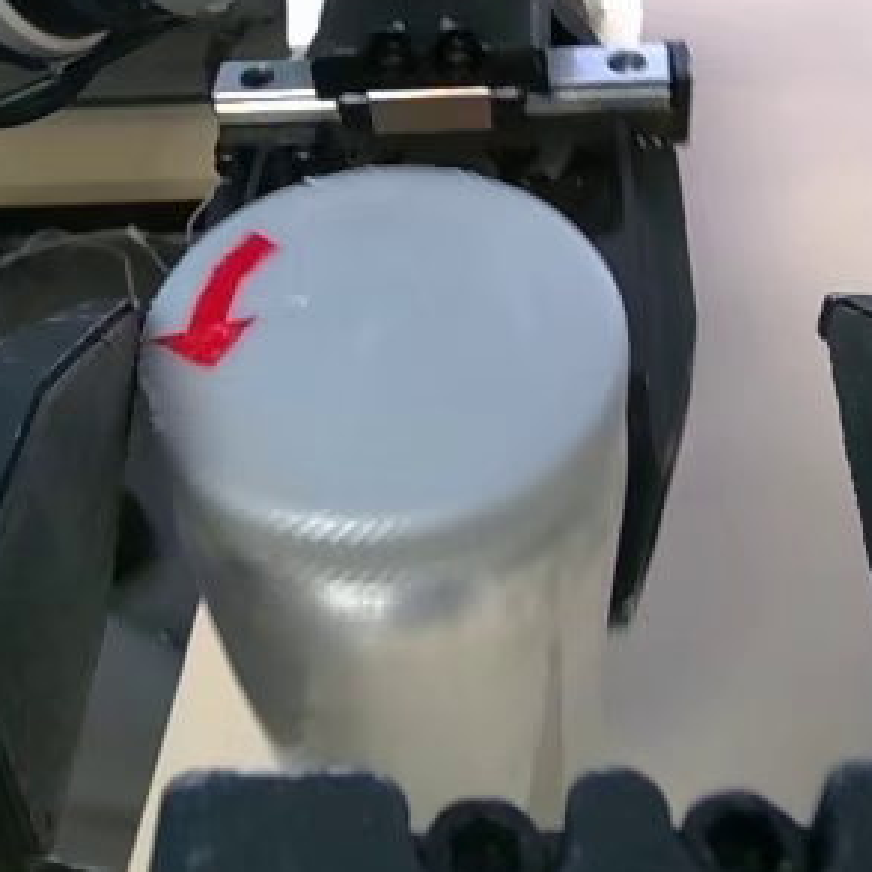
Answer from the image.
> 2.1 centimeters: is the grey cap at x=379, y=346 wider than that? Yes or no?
yes
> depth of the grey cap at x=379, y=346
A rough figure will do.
It's 12 centimeters away.
